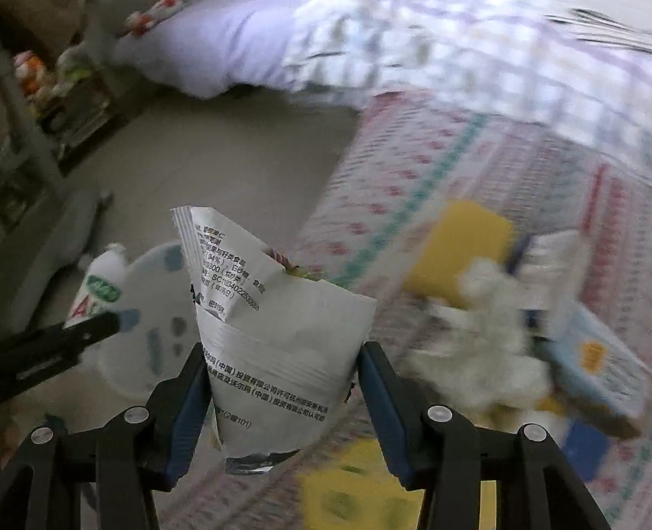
Query: How much extra depth does point column 297, row 225 have over point column 358, row 473 in centimeters? Just the number.
Result: 61.6
Query: Ranking point column 563, row 372 and point column 226, row 425 by distance from the camera, which comes out farther?
Result: point column 563, row 372
Query: Measure how far point column 358, row 473 and point column 563, row 372 are from each other. Answer in centimeters. Just the number.
Result: 15.2
Query: Quick check: how far is point column 250, row 517 from point column 226, row 425 in centimeters? Just the number.
Result: 14.5
Query: Hey, which is nearer the camera, point column 510, row 374 or point column 180, row 85?
Result: point column 510, row 374
Query: Checking: how far is point column 250, row 517 from my camera right now in centimeters? Just the number.
Result: 18.4
